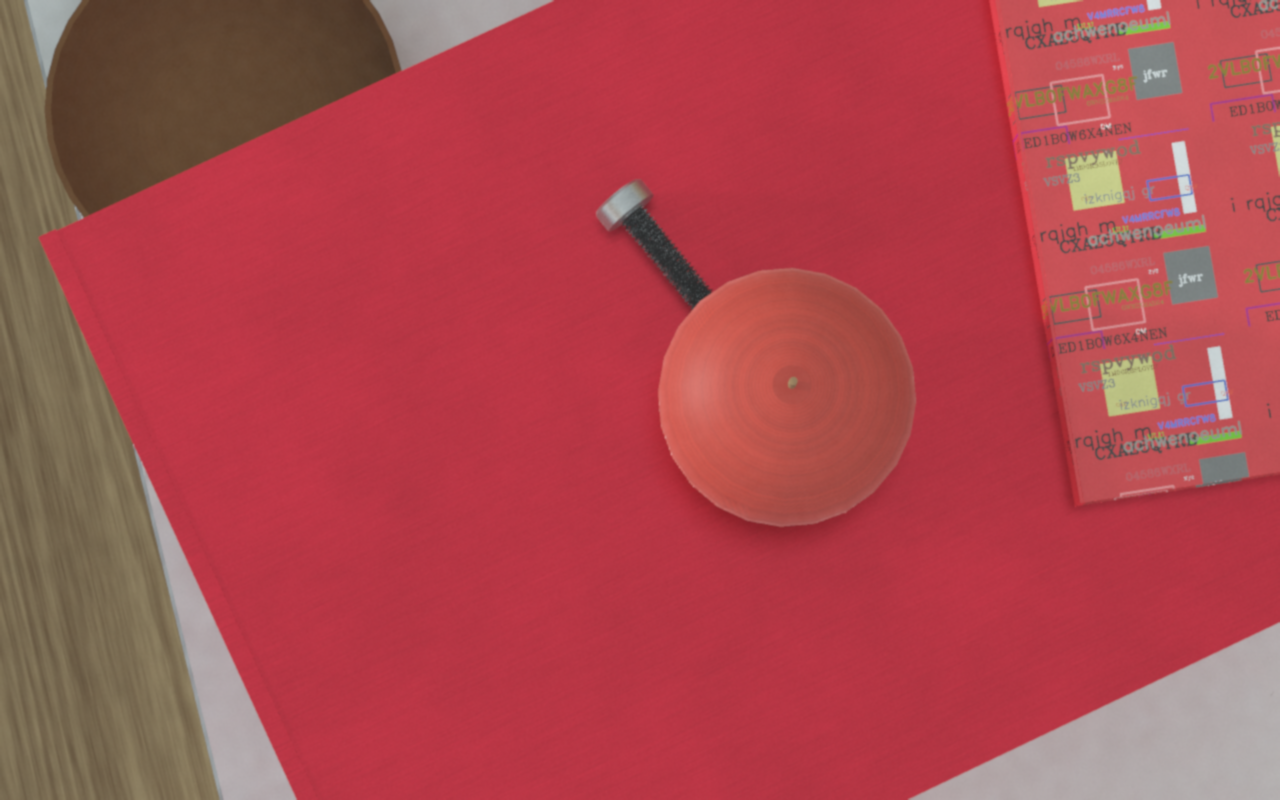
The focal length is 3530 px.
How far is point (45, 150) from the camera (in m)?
2.591
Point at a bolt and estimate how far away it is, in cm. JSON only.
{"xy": [652, 239], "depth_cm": 114.2}
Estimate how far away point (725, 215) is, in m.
1.155
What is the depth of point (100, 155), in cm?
170.5
